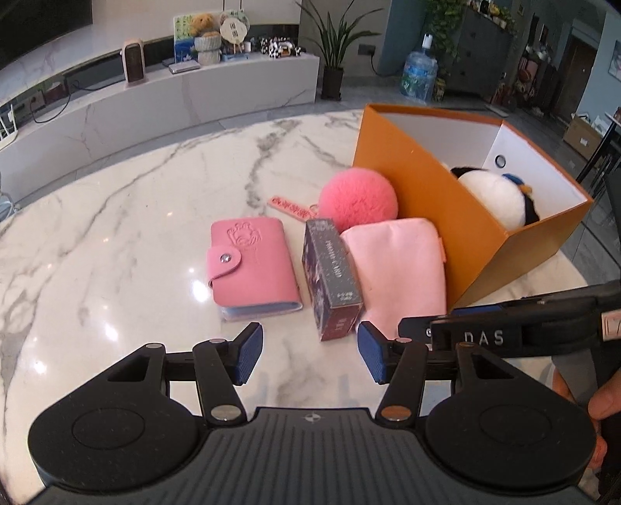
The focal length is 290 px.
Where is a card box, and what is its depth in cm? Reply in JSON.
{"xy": [330, 282], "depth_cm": 20.4}
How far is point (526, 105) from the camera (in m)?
3.079
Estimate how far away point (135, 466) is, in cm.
3.6
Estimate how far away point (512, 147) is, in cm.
37.7
